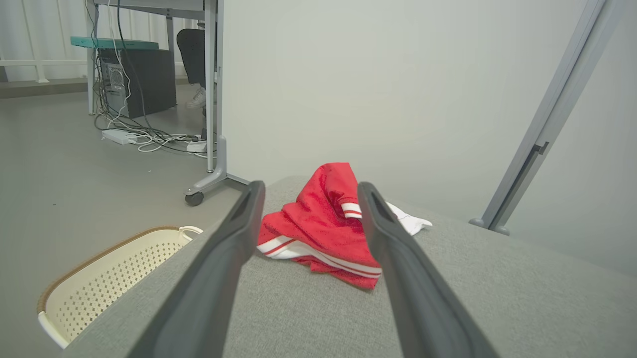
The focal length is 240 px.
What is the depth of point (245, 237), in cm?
7.8
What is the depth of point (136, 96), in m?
1.866
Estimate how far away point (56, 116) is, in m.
1.765
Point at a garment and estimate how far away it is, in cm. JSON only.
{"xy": [319, 228], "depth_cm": 28.4}
